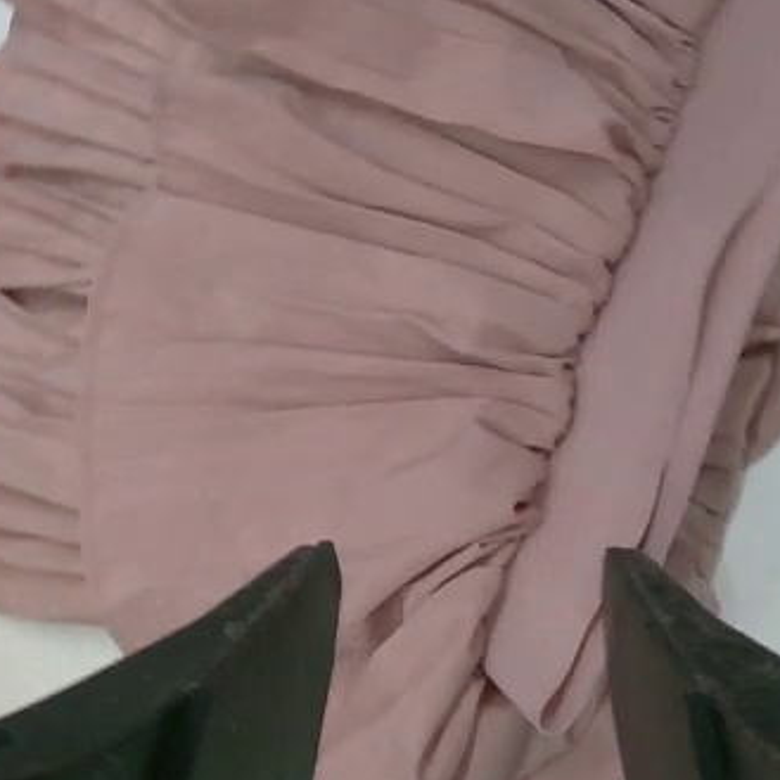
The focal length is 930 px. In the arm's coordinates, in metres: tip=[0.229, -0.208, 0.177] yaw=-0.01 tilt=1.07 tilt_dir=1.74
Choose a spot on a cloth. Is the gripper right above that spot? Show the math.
Cloth: pixel (352, 209)
Where the gripper would land: (640, 583)
Error right in the image ≈ -0.086 m
Error up in the image ≈ 0.124 m
Image right, in the arm's axes = (cos(yaw), sin(yaw)) = (cos(-0.01), sin(-0.01)) = (1.000, -0.010)
Image up, in the arm's axes = (-sin(yaw), cos(yaw)) = (0.010, 1.000)
Move = error right · image right + error up · image up = -0.086 · (1.000, -0.010) + 0.124 · (0.010, 1.000) = (-0.085, 0.125) m
New position = tip + move = (0.229, -0.208) + (-0.085, 0.125) = (0.144, -0.083) m
Length of the move = √((-0.085)² + 0.125²) = 0.151 m
Lined up (within 0.02 m)? 0.151 ≥ 0.02, so no
